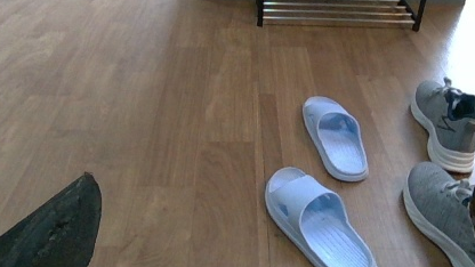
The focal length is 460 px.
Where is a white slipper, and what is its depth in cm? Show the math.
Position in the image: (307, 212)
Edge pixels: (300, 249), (344, 209)
Size in the image = sqrt((344 - 300)^2 + (249 - 209)^2) = 59 px
Physical size ≈ 9.9 cm
Depth = focal length * physical size / size in the image = 460 * 9.9 / 59 = 77.2 cm
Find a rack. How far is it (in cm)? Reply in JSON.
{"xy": [275, 8], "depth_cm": 150.8}
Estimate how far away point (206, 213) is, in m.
0.766
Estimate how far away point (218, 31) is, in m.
1.373
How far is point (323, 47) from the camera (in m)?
1.291
